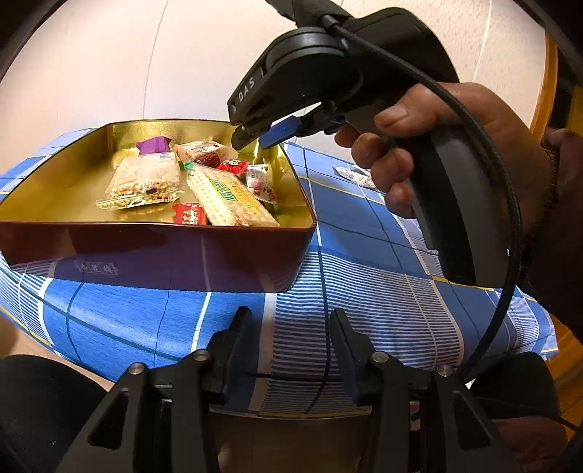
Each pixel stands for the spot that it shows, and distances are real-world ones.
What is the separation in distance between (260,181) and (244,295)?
128 millimetres

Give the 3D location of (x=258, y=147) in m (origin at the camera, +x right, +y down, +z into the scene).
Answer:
(-0.050, -0.170, 0.328)

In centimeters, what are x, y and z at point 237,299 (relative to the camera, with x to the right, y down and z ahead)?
(-3.3, 3.0, 13.7)

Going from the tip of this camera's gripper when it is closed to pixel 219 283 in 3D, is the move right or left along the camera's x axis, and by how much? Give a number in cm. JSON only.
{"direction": "left", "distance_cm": 4.2}

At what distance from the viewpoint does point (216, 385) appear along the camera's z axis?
63 millimetres

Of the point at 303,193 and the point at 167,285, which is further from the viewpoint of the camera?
the point at 303,193

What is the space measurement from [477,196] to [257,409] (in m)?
0.165

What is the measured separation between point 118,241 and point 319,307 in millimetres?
131

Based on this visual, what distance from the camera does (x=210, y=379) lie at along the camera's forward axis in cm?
6.6

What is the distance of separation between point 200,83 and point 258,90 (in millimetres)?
446

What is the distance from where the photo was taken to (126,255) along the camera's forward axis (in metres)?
0.099

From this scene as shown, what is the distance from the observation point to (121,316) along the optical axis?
102 millimetres

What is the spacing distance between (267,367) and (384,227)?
0.736ft

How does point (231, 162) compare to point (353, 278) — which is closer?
point (353, 278)

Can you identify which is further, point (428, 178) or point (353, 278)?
point (353, 278)

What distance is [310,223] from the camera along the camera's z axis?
127mm

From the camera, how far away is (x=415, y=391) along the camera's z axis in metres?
0.059

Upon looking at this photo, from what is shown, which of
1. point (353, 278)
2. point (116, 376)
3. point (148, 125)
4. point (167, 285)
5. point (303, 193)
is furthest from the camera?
point (148, 125)

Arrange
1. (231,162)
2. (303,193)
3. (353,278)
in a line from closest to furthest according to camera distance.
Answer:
(303,193) < (353,278) < (231,162)

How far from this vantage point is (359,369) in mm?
71

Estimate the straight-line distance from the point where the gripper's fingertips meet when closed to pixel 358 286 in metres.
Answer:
0.071

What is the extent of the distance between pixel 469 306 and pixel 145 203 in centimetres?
36.0

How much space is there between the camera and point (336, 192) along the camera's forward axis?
11.97 inches

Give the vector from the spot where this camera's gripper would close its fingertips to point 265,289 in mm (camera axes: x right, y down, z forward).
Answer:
(-16, -11, 13)

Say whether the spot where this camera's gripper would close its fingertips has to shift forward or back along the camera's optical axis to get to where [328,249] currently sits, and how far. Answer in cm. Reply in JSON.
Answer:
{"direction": "forward", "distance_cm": 6.7}

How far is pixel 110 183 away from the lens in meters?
0.151

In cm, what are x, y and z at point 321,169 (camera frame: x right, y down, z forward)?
(5.6, -14.7, 36.7)
